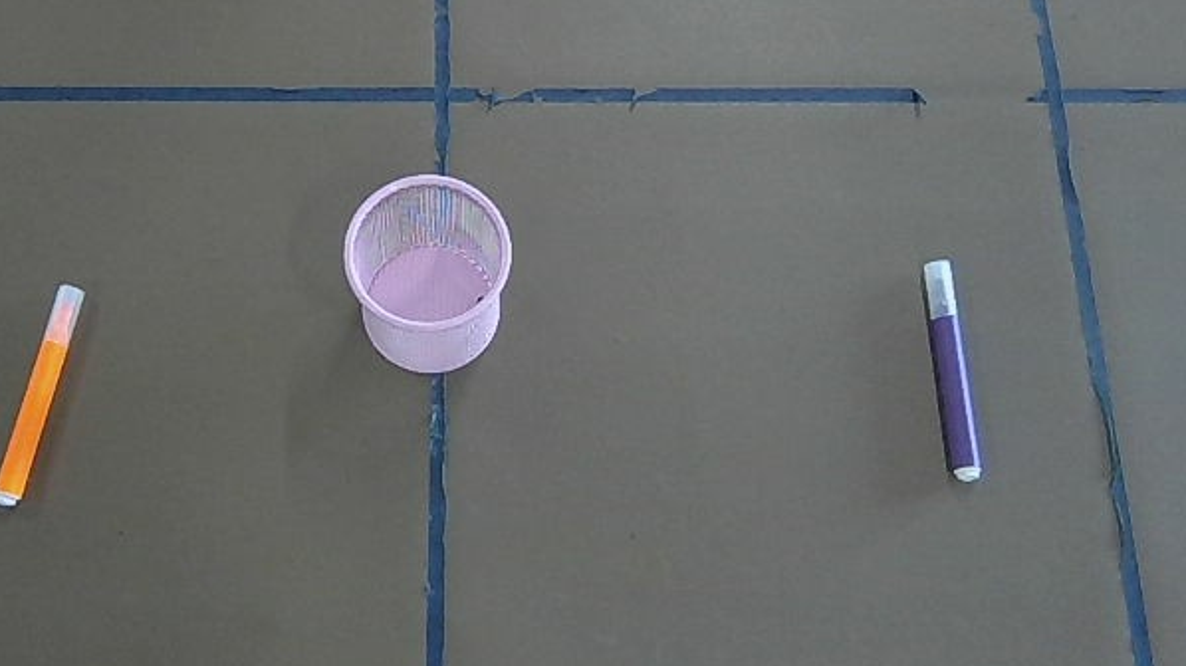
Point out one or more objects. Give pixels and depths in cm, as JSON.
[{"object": "purple highlighter pen", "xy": [954, 391], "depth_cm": 82.5}]
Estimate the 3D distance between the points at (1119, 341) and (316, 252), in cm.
49.3
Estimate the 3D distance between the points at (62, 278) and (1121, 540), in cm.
64.6
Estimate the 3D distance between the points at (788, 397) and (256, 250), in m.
0.34
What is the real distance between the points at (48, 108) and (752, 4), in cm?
46.7
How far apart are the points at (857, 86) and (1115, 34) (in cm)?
18.0
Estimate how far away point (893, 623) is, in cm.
78.5
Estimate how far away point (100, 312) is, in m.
0.84
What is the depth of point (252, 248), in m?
0.86
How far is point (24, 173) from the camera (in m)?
0.88
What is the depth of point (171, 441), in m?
0.82
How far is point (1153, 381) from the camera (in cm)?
83.2
